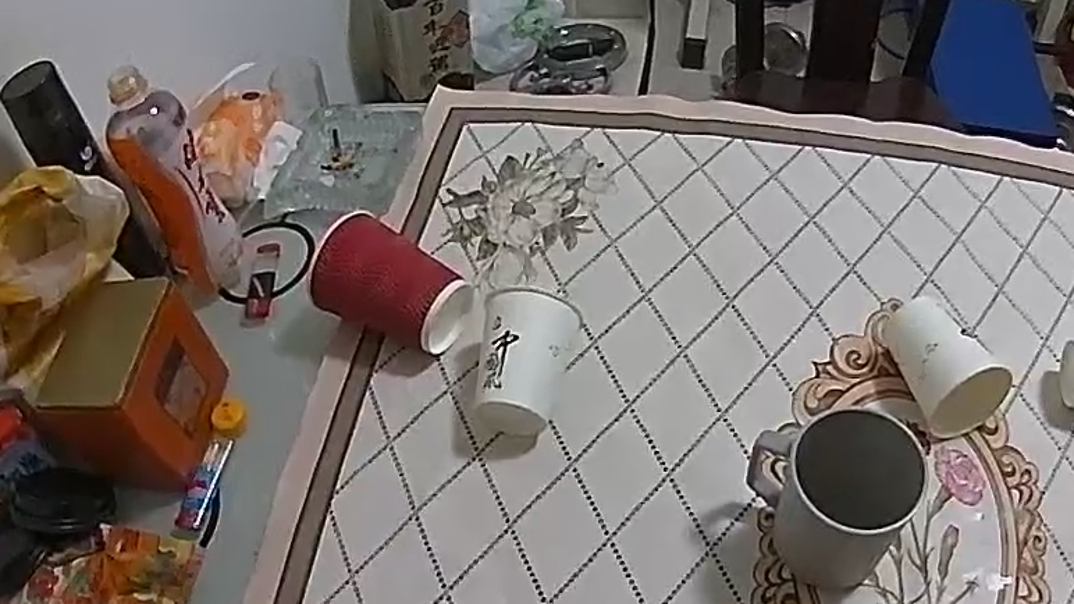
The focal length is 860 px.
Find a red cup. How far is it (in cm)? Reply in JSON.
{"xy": [379, 279], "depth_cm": 61.1}
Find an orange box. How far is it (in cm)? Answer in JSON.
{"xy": [131, 386], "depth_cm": 51.7}
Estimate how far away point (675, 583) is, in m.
0.546
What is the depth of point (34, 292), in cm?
51.8
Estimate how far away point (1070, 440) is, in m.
0.584
